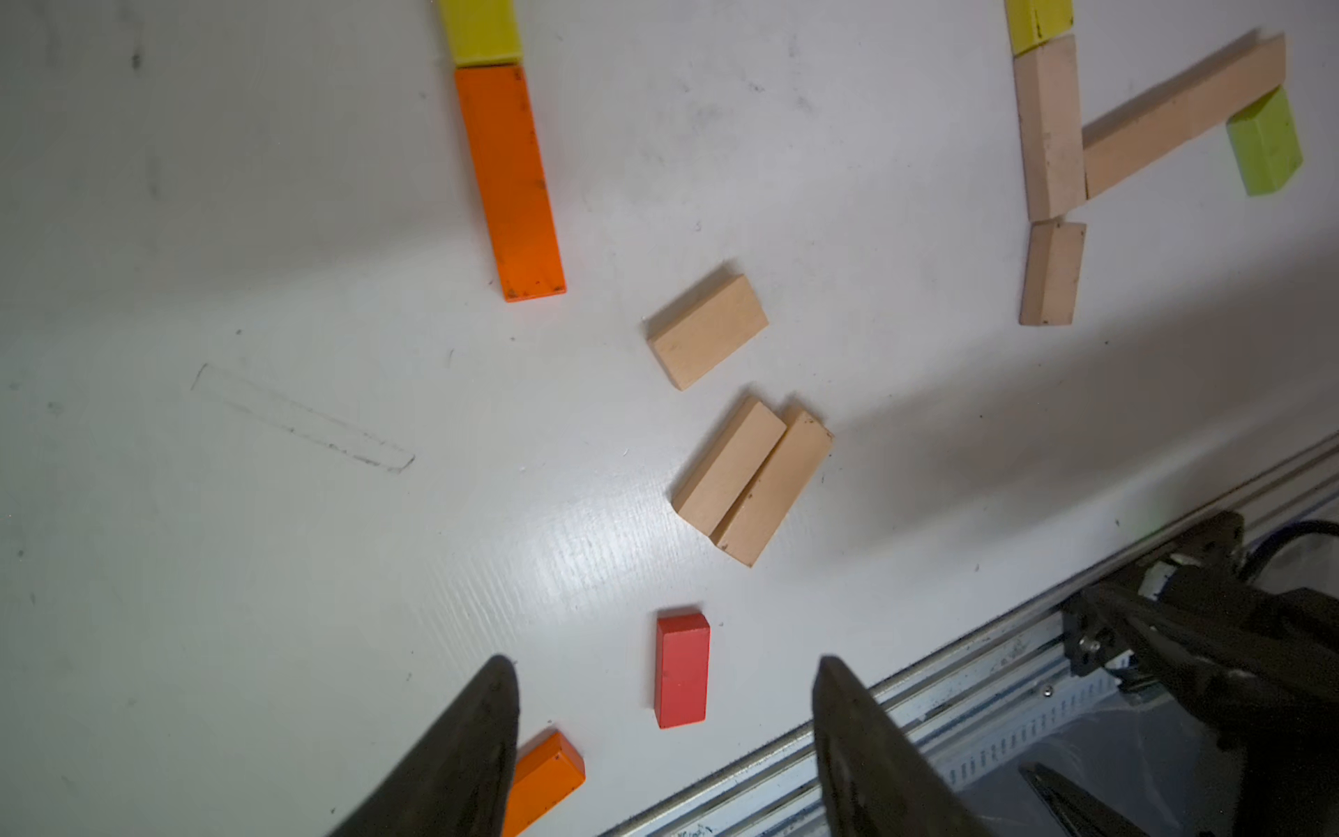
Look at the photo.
**Width across the red block at (681, 632), please.**
It's about 1.2 in across.

**Depth of the red block at (681, 632) from the viewer?**
Roughly 10.6 in from the viewpoint.

**Estimate, in the real 3D scene, the distance from the beige block at (708, 492) to the red block at (681, 632).**
That's roughly 3.2 in.

**Quick one: depth of the yellow block at (490, 42)?**
7.6 in, roughly.

**how wide the beige block at (708, 492) is?**
Roughly 1.1 in.

**I'm about to grab the orange block at (495, 97). How wide is it?**
roughly 1.1 in

**What length does the red block at (681, 632) have?**
About 2.5 in, I think.

**What's the biggest dimension of the beige block at (708, 492)?**
It comes to about 2.9 in.

